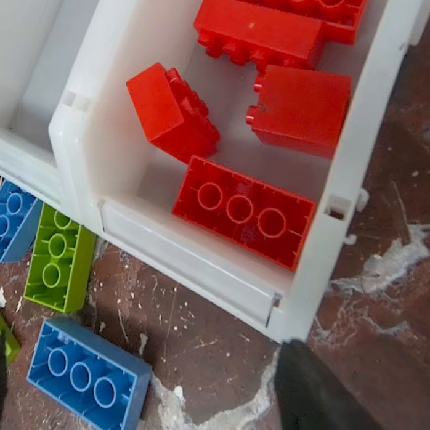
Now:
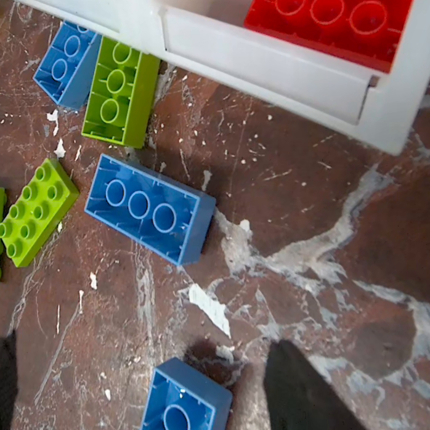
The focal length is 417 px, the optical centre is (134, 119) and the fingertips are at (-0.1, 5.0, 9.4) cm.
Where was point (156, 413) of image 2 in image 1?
out of view
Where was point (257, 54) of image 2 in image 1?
[182, 255]
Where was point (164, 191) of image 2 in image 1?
[104, 365]
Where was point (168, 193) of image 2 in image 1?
[108, 367]
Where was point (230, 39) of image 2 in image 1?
[160, 238]
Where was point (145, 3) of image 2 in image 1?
[85, 197]
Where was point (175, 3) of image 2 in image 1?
[111, 191]
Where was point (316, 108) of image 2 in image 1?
[233, 306]
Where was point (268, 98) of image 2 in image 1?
[193, 288]
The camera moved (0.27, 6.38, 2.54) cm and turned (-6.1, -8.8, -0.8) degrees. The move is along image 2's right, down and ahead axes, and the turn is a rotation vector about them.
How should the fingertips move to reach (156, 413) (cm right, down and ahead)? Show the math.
In image 1: out of view, so can't triangulate
Estimated depth ≈ 19.3 cm
Right of the camera ≈ 1.0 cm
Down from the camera ≈ 12.7 cm
Offset = (right, down, depth) − fingertips = (1.0, 12.7, 19.3) − (-0.1, 5.0, 9.4) = (1.1, 7.7, 9.9) cm
Would closing now pinch that exact spot? no
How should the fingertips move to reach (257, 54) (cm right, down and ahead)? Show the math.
In image 1: (182, 255)
Lens distortion: small, but non-square pixels can throw off triangulation
Estimated depth ≈ 16.7 cm
Right of the camera ≈ 4.9 cm
Down from the camera ≈ -2.4 cm
Offset = (right, down, depth) − fingertips = (4.9, -2.4, 16.7) − (-0.1, 5.0, 9.4) = (5.0, -7.4, 7.3) cm
Would closing now pinch that exact spot? no
